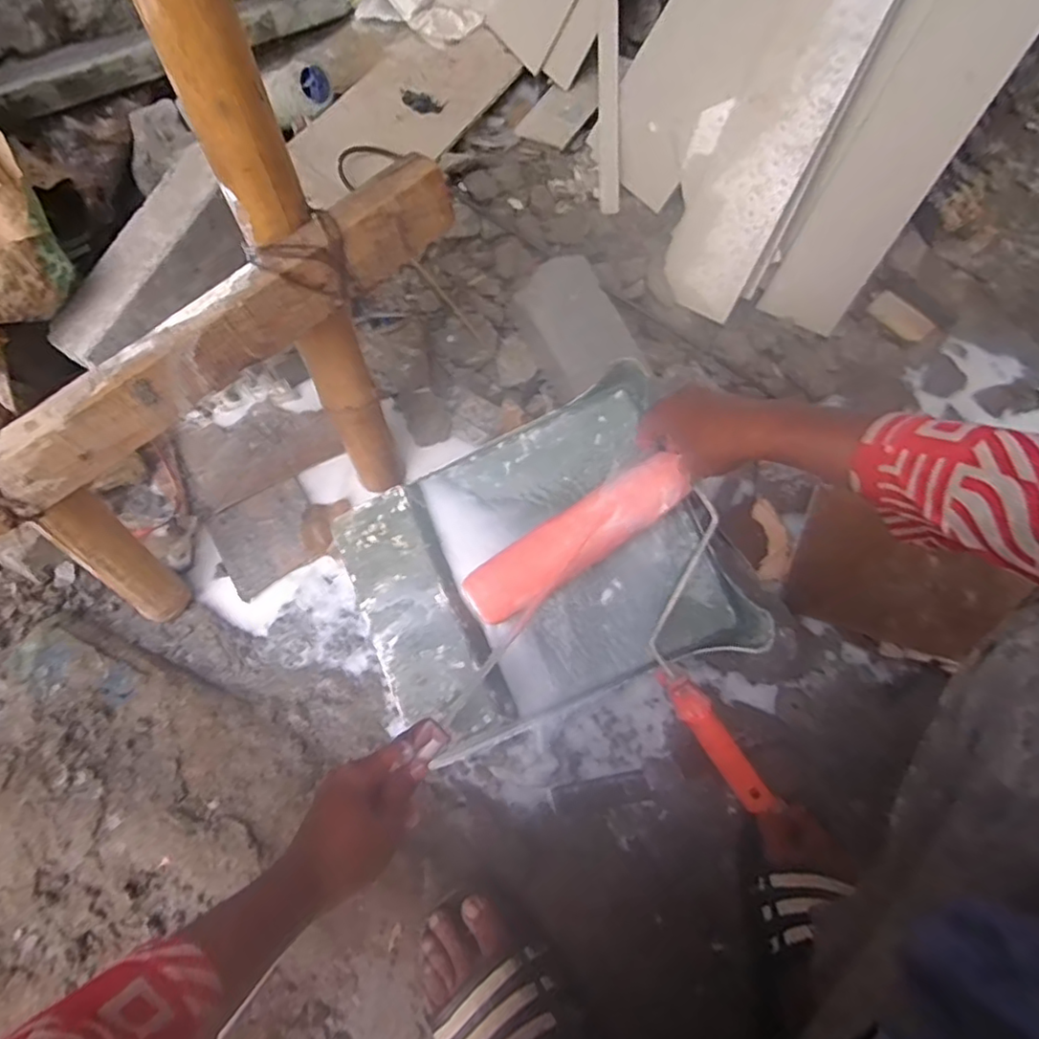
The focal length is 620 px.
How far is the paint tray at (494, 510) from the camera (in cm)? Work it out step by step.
Opposite edges: (382, 679), (705, 512)
Actual size ≈ 36.3 cm
Size in pixels = √((705 - 382)² + (679 - 512)²) = 364 px
Distance = focal length × actual size / size in pixels = 620 × 36.3 / 364 = 61.8 cm
